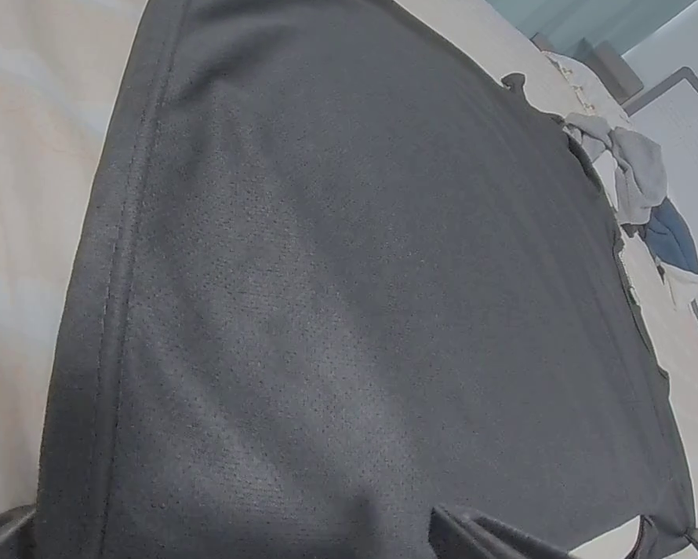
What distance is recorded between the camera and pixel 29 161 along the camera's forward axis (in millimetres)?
89

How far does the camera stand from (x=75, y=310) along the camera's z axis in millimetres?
77

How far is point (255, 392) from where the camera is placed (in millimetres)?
100

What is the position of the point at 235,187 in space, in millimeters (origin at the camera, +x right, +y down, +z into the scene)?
(-35, -30, 126)

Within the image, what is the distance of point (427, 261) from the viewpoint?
7.17 inches

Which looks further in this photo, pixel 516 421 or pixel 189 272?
pixel 516 421

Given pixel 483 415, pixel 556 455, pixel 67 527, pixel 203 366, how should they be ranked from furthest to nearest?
pixel 556 455 > pixel 483 415 > pixel 203 366 > pixel 67 527

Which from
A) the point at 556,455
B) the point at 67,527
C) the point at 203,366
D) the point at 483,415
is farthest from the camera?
the point at 556,455

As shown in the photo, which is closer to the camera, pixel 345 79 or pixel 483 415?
pixel 483 415

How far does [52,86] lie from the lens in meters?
0.10

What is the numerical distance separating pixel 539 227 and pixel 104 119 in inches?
11.90

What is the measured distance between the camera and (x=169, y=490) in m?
0.08

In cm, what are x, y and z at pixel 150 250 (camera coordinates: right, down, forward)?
(-5.0, -0.8, 9.7)

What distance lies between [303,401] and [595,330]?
30.2 centimetres

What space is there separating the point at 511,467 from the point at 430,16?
1.652 feet

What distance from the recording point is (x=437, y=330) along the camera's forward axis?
165 millimetres

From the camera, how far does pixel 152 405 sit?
0.08m

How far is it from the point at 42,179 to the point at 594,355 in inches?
13.73

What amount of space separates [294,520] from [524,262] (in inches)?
8.69

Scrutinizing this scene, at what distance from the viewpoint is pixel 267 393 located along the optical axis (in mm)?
102

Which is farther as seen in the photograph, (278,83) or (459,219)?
(459,219)

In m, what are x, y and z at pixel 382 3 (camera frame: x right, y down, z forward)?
(0.042, -0.253, 0.348)

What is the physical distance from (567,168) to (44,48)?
0.54m
